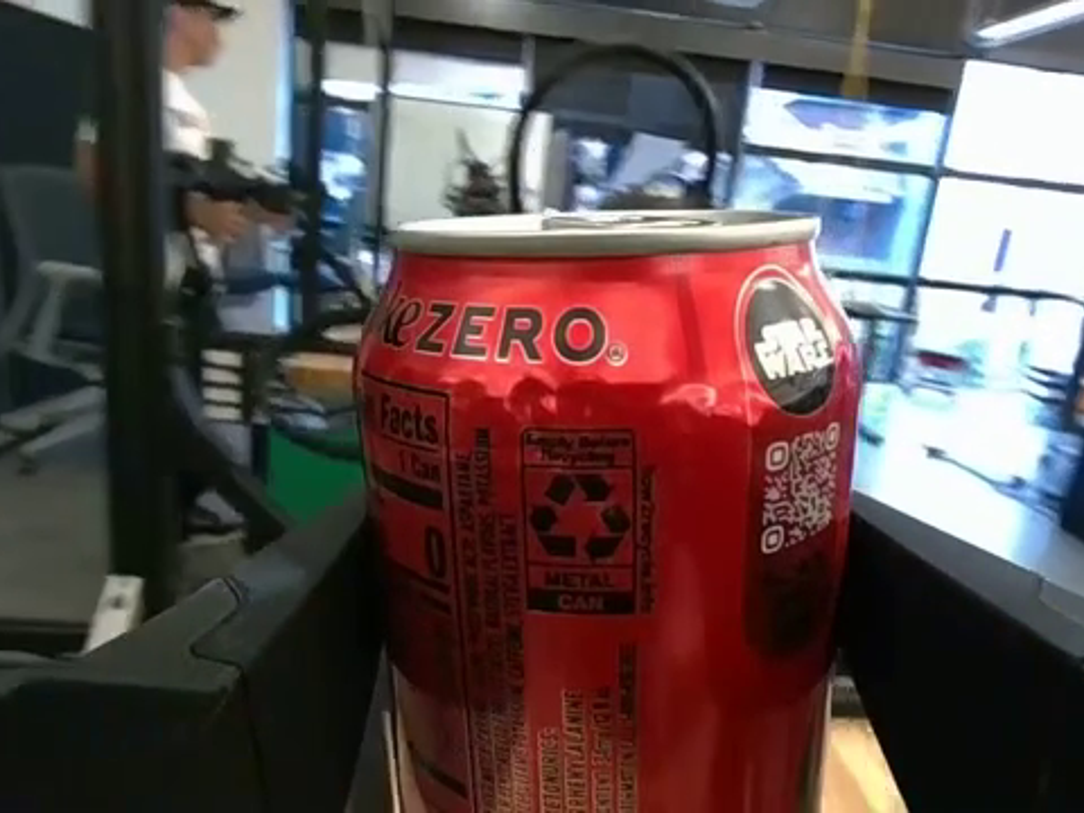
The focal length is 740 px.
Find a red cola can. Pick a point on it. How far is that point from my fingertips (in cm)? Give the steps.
Where the fingertips would meet: at (626, 525), depth ≈ 10.9 cm
Red cola can: at (608, 380), depth ≈ 6.9 cm
Ahead = object depth - fingertip depth = 6.9 - 10.9 = -4.0 cm
Right of the fingertips ≈ -0.6 cm
Down from the fingertips ≈ -2.0 cm
Total distance = √(ahead² + right² + down²) = √((-4.0)² + (-0.6)² + (-2.0)²) = 4.5 cm
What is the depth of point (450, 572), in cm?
7.8
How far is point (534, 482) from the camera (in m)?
0.071
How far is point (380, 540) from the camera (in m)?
0.086
